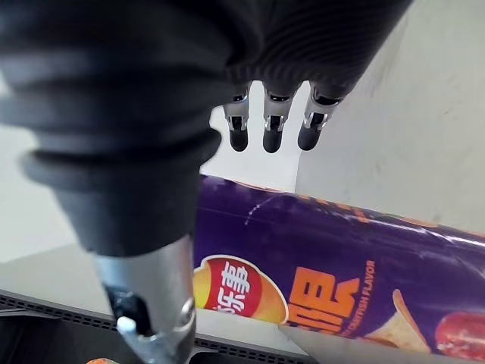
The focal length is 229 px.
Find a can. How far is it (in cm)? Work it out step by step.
Position in the image: (341, 266)
Opposite edges: (330, 334), (355, 207)
Size in the image = √((355 - 330)² + (334 - 207)²) = 129 px
Actual size ≈ 6.4 cm
Distance = focal length · actual size / size in the image = 229 · 6.4 / 129 = 11.4 cm
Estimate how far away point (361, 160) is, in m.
0.445
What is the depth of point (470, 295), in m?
0.106
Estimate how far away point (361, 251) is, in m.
0.107
